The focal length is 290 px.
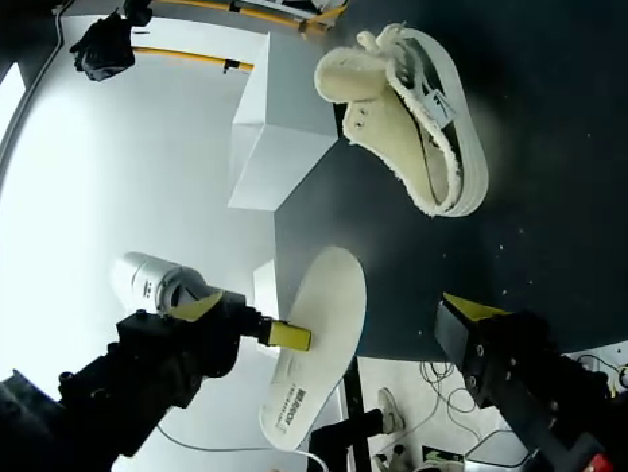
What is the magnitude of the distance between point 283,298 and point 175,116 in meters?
1.44

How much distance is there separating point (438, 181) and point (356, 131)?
10.3 centimetres

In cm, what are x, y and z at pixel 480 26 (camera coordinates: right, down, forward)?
(18.3, -22.8, 20.9)

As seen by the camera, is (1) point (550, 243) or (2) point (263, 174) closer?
(1) point (550, 243)

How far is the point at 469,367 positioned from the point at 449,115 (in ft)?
0.74

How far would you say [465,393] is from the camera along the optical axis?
0.95m

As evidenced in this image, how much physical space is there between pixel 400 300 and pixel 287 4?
250.8 cm

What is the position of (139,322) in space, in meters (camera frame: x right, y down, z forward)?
(-0.057, 0.030, 0.077)

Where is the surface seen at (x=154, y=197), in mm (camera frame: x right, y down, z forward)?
(-897, -187, 1402)

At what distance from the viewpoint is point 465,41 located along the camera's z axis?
0.765ft

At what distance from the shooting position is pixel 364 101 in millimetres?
287

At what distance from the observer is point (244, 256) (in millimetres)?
1590

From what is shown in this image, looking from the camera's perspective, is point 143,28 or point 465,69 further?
point 143,28

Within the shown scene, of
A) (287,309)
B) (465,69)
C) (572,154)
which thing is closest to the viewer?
(572,154)

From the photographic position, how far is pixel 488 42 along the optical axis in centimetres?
20.6

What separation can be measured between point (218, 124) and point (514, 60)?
175.9cm

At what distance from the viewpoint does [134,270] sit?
37.7 cm

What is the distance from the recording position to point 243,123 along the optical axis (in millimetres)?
832

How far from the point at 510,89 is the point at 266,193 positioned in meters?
0.59

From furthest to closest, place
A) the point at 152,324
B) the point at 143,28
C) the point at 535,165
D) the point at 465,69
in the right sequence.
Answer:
1. the point at 143,28
2. the point at 465,69
3. the point at 535,165
4. the point at 152,324

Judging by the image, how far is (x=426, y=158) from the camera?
0.29 meters

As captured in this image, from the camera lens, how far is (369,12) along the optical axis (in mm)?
403

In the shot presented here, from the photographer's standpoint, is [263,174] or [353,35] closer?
[353,35]
